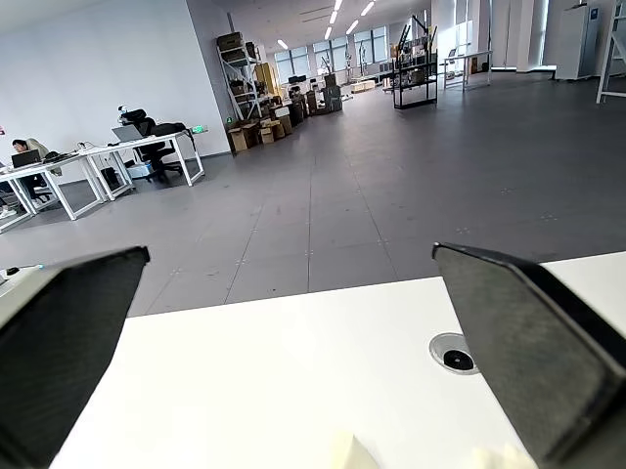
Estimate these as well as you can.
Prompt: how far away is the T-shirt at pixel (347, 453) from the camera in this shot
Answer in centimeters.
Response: The T-shirt at pixel (347, 453) sits about 29.8 centimeters away.

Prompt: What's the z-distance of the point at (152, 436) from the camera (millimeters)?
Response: Somewhere near 357 millimeters.

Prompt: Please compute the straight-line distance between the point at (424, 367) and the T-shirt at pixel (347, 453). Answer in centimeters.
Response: Somewhere around 13.6 centimeters.

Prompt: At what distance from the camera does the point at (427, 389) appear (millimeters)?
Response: Roughly 339 millimeters from the viewpoint.

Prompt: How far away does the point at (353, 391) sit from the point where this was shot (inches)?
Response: Roughly 14.0 inches from the viewpoint.

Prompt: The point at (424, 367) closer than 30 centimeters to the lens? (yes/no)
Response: No

